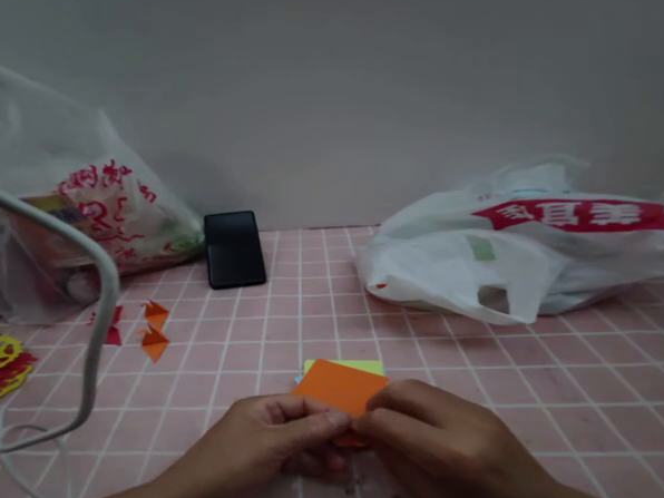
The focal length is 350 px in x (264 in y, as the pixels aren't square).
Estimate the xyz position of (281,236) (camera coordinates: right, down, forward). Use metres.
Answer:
(-0.086, -0.025, 0.591)

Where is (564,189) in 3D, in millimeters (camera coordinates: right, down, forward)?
(321, -102, 569)

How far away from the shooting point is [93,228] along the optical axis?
1.206ft

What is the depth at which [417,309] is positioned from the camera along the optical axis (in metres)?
0.406

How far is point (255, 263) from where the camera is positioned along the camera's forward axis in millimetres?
472

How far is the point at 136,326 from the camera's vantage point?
1.215 ft

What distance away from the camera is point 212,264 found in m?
0.471

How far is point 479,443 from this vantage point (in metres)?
0.157

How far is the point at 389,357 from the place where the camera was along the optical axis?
0.331m

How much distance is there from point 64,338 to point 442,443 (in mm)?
423

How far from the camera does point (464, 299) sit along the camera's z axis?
1.027 feet

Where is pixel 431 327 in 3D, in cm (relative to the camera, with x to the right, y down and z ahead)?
(10.6, 11.3, 37.7)

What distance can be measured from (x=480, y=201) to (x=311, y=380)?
355 mm

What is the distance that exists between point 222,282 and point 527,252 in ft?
1.116

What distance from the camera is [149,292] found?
1.460 ft

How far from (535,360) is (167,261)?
464 mm

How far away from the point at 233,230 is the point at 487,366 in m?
0.391
